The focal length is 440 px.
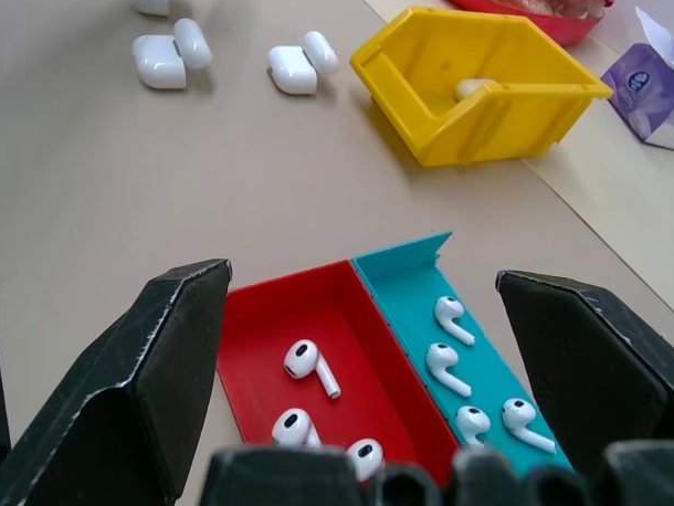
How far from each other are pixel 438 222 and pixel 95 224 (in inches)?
8.37

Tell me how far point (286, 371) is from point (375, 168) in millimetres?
175

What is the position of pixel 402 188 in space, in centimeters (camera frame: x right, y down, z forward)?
(4.8, -4.7, 31.6)

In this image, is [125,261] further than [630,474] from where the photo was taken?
Yes

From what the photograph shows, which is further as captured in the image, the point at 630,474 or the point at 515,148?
the point at 515,148

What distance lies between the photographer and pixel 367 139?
34.2 cm

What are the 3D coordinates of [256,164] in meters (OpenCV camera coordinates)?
(-0.054, -0.060, 0.293)

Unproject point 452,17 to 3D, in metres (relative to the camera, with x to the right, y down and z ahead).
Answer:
(0.096, -0.196, 0.356)

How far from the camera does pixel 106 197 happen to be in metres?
0.245

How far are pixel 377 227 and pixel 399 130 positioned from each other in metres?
0.081

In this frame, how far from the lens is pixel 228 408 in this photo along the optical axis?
0.634 feet

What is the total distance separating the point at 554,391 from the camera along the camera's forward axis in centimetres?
8.0

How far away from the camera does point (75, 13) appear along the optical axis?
0.343 metres

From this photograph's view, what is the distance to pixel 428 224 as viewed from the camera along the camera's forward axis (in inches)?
11.78

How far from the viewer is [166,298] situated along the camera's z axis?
0.071m

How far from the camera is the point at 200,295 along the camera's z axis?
0.266ft

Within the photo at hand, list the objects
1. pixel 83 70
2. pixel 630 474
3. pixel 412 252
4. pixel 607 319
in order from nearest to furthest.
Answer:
pixel 630 474, pixel 607 319, pixel 412 252, pixel 83 70

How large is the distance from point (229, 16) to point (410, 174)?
9.36 inches

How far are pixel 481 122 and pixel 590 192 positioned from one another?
0.147 meters

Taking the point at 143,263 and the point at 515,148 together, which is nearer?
the point at 143,263

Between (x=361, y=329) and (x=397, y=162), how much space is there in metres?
0.161

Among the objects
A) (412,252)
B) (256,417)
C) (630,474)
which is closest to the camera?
(630,474)

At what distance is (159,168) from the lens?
0.879 ft
